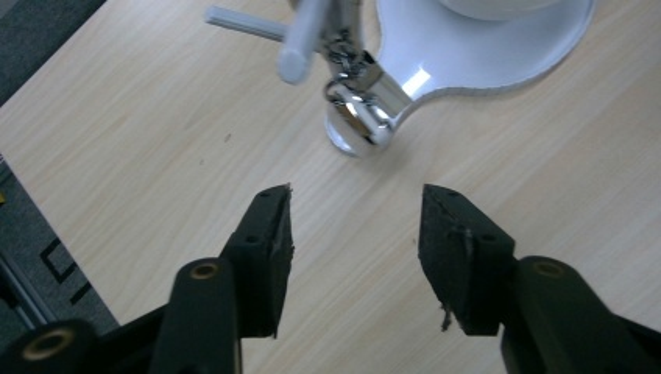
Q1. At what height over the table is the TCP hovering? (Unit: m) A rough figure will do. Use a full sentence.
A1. The fingertips are 0.17 metres off the table.

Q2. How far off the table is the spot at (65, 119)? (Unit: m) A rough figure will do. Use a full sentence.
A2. Relative to the table, the height of the spot at (65, 119) is 0.00 metres.

